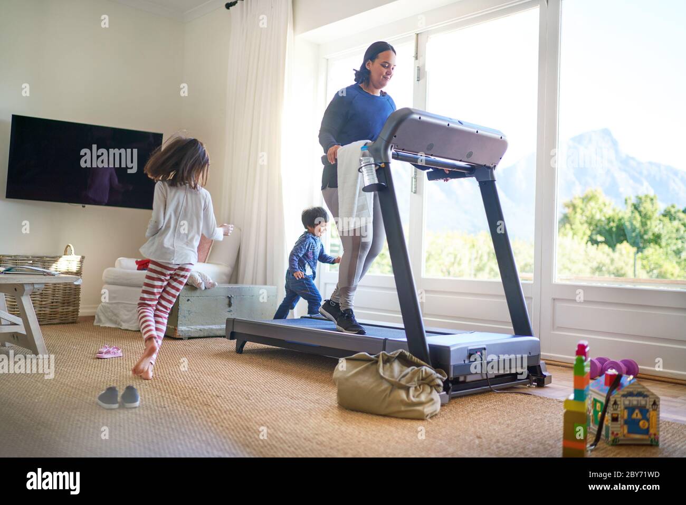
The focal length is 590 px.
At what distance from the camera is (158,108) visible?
5.22 m

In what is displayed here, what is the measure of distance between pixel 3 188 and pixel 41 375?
256 centimetres

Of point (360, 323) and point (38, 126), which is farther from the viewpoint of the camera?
point (38, 126)

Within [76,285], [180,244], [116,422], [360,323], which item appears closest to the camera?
[116,422]

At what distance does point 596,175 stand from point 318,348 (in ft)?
5.63

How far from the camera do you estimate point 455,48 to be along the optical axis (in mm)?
3742

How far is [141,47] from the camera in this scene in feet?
16.8

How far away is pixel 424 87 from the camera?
3863mm

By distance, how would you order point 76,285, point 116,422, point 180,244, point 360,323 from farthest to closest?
point 76,285 > point 360,323 > point 180,244 > point 116,422

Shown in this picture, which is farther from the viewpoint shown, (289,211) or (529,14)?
(289,211)

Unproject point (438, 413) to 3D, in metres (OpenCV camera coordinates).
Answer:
(0.32, 0.54, 1.97)

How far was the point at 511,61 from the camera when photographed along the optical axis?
3.47m

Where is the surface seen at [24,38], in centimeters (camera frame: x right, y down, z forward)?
(-242, -163, 446)

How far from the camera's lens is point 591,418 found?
177 cm

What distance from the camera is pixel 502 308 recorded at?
336 cm

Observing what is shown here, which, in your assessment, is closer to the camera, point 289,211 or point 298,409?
point 298,409

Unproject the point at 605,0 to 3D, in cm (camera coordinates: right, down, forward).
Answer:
(138, -132, 308)

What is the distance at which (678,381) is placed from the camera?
2717mm

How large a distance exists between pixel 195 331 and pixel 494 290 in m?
1.84

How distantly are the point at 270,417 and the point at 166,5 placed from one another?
4.47m

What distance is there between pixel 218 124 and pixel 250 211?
101cm

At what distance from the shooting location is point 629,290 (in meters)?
2.88

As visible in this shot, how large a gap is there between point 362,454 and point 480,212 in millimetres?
2372
